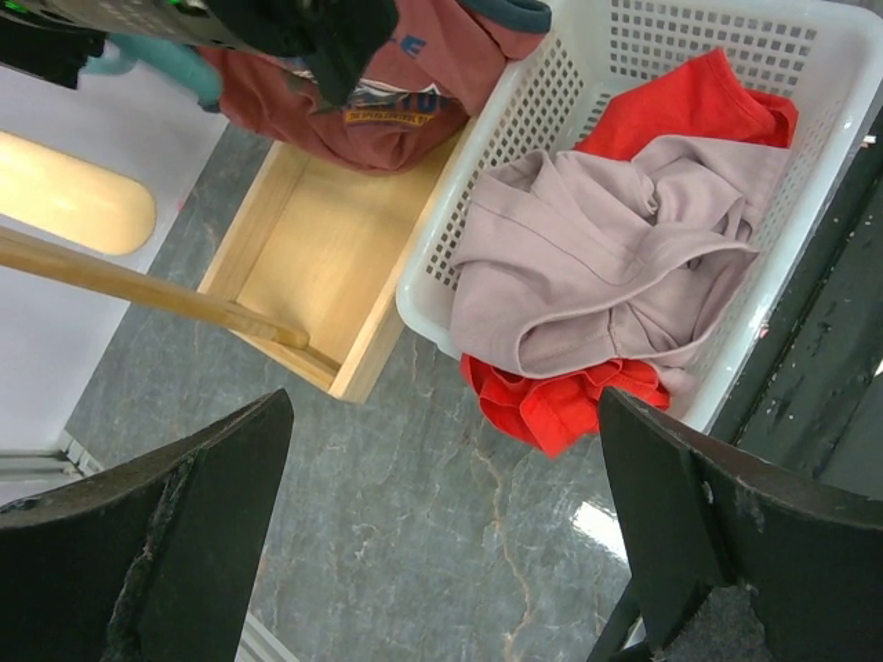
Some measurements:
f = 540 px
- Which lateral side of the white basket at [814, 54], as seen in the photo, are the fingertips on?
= left
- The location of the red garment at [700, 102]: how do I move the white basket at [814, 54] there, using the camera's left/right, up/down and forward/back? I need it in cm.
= 6.6 left; 1.8 down; 4.5 forward
